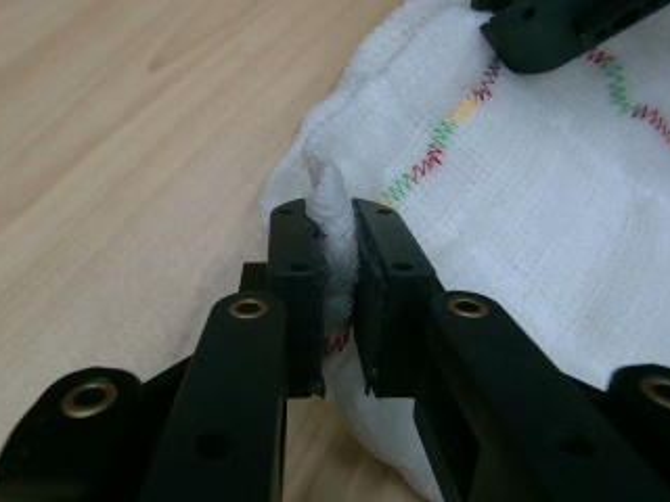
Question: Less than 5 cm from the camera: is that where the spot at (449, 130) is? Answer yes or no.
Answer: no

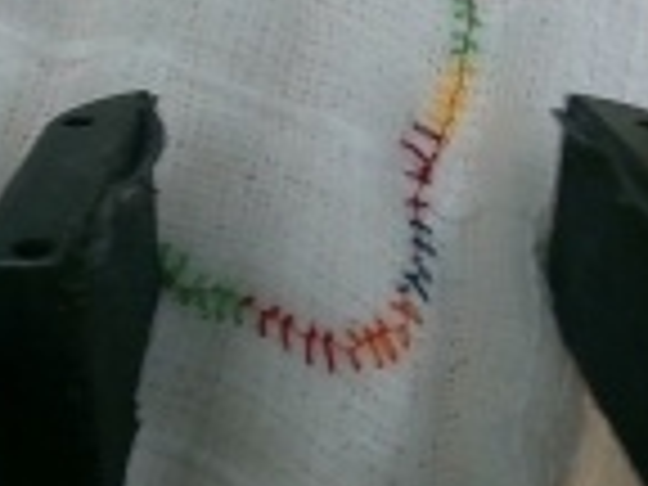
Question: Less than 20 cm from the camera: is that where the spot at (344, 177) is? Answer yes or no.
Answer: yes

